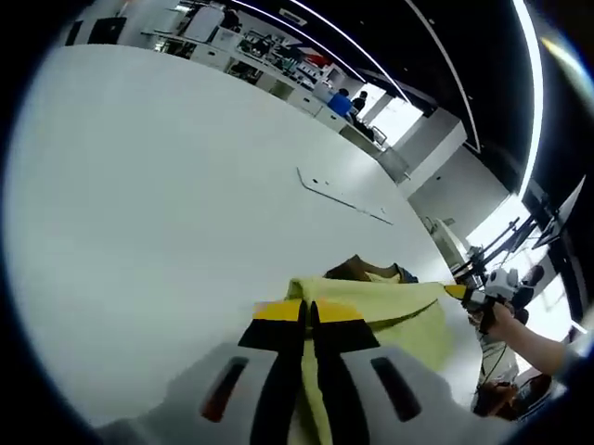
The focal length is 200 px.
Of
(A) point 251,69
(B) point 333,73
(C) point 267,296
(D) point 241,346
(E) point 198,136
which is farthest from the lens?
(B) point 333,73

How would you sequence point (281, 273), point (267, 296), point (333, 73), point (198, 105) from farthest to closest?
1. point (333, 73)
2. point (198, 105)
3. point (281, 273)
4. point (267, 296)

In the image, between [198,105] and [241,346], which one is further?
[198,105]

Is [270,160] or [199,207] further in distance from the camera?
[270,160]

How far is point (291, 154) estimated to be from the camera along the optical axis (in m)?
0.36

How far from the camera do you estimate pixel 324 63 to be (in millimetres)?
5245

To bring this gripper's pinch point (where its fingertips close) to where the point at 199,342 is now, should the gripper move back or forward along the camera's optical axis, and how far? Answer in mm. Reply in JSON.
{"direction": "back", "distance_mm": 35}

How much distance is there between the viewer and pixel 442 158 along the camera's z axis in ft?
11.95

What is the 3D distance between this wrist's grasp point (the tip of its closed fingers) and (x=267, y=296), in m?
0.04

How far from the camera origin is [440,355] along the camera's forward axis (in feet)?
0.66

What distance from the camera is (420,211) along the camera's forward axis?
4.59 meters

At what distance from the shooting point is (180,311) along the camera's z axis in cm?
9.5

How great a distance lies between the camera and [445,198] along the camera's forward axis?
4126 mm

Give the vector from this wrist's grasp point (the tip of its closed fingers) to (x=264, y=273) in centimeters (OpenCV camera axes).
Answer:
(-3.2, -0.4, 3.2)

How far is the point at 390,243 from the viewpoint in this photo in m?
0.37

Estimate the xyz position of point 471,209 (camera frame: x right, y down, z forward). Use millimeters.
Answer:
(4060, -213, 3512)

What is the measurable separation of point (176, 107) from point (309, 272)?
1.062 feet

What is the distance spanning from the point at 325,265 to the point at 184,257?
144 millimetres

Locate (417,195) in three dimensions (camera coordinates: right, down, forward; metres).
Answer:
(3.050, -0.621, 4.741)

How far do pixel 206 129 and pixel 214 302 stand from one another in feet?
0.81

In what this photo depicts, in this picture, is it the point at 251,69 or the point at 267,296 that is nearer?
the point at 267,296

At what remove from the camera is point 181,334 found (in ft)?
0.28

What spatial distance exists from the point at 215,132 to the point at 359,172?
0.46 m

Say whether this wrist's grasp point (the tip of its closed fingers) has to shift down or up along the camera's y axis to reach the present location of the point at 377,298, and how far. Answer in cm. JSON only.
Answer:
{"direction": "down", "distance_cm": 3.9}

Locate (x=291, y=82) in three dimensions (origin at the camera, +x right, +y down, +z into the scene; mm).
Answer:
(-182, -1762, 2100)

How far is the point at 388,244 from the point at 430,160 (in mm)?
4385

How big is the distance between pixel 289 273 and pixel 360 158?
0.72 m
